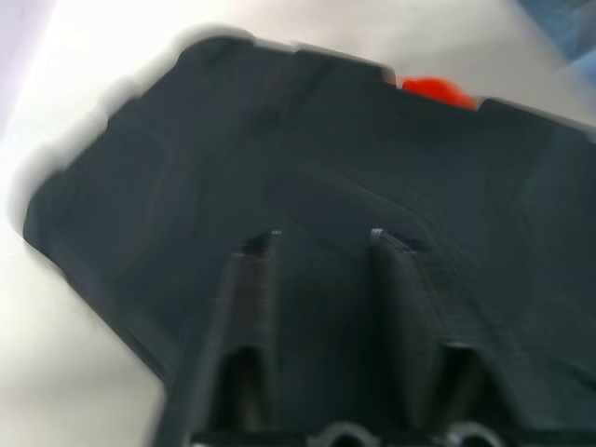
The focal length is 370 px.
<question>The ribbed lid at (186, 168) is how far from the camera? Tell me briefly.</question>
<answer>I'd say 12 centimeters.</answer>
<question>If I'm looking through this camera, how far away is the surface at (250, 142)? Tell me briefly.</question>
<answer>12 centimeters or so.</answer>
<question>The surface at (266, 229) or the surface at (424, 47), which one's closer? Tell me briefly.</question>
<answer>It looks like the surface at (266, 229) is nearer.</answer>
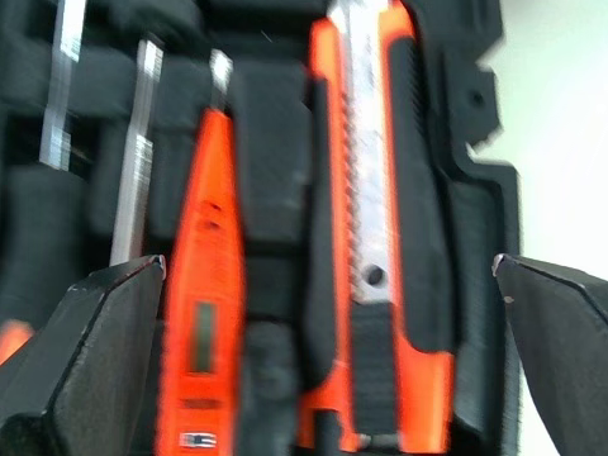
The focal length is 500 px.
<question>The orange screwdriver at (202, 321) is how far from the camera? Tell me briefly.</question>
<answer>I'd say 12 centimeters.</answer>
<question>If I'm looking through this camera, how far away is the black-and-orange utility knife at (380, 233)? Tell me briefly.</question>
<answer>13 centimeters or so.</answer>
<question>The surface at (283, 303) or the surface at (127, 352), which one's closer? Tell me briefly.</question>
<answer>It looks like the surface at (127, 352) is nearer.</answer>
